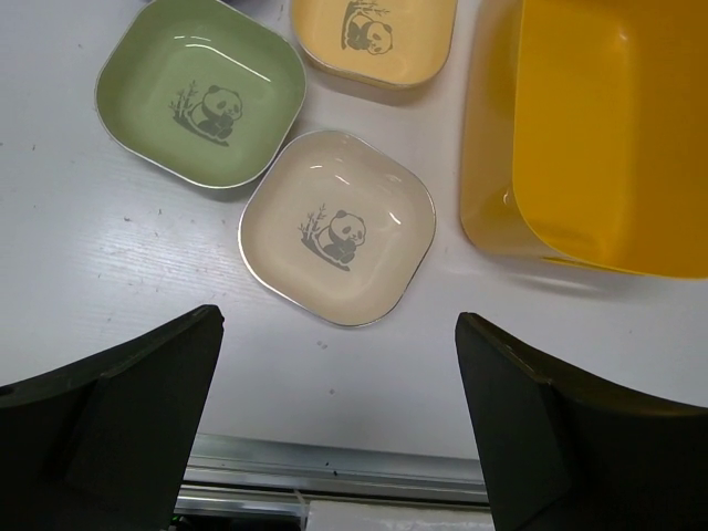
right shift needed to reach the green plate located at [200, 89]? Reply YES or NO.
NO.

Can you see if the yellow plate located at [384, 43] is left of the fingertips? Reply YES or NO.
NO.

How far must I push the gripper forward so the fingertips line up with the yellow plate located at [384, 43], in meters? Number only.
0.338

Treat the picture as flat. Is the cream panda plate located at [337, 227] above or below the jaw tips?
Above.

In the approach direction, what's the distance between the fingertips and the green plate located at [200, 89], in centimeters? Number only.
26.9

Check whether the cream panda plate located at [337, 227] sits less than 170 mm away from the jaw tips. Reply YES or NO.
NO.

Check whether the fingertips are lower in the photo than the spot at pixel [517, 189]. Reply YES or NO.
YES.

